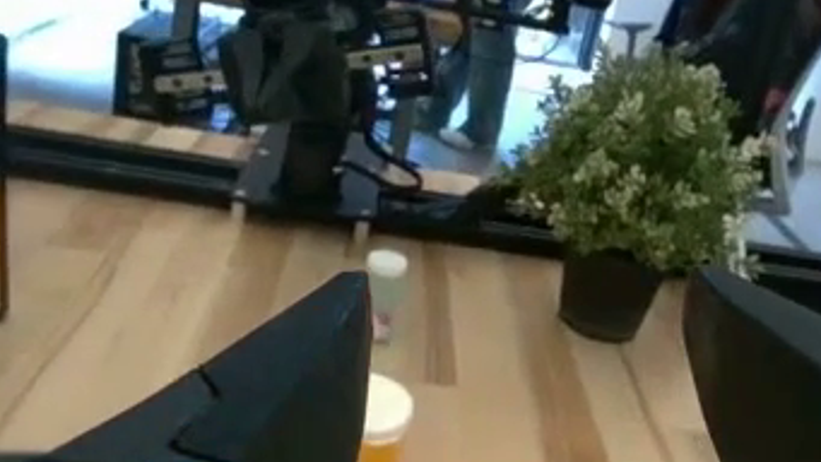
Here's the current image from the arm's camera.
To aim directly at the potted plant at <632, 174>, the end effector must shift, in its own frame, down.
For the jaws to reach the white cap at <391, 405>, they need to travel 1.7 inches left, 7.1 inches down and 8.5 inches forward.
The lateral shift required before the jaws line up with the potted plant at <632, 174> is 4.0 inches right.
